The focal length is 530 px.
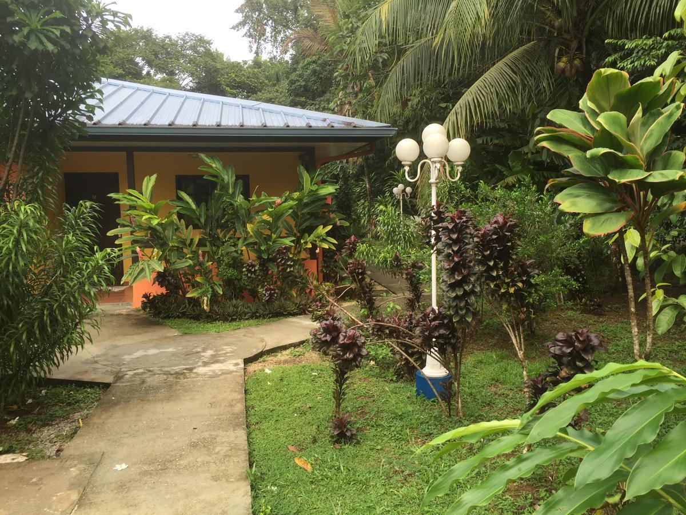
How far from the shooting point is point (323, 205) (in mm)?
8766

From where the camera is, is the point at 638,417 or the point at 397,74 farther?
the point at 397,74

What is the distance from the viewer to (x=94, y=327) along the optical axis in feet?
15.2

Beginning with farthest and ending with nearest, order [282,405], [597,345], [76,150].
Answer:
[76,150] > [282,405] > [597,345]

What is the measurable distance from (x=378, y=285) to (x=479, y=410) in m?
6.91

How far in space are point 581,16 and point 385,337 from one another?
17.7 feet

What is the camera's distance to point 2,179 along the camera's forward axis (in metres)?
4.36

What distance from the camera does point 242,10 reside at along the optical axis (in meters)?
29.7

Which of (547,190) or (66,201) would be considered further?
(66,201)

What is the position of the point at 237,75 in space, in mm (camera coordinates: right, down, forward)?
(-5648, -9719, 28391)

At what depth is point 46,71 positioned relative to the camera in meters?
4.27

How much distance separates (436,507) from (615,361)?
10.4 feet

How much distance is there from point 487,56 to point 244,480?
27.9ft

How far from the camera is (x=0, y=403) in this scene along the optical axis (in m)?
4.18

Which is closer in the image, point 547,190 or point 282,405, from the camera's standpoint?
point 282,405

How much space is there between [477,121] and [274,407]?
5.52 meters

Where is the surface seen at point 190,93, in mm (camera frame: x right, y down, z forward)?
(-3263, -3494, 11312)

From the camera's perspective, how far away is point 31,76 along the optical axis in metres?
4.20

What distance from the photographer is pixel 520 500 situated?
3.06 meters

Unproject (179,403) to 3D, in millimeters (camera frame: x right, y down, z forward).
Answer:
(-1372, 1228, 4457)

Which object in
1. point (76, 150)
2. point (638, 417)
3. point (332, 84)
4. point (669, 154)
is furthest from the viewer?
point (332, 84)

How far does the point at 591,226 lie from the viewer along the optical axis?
2.53 meters

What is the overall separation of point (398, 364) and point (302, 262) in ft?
11.8
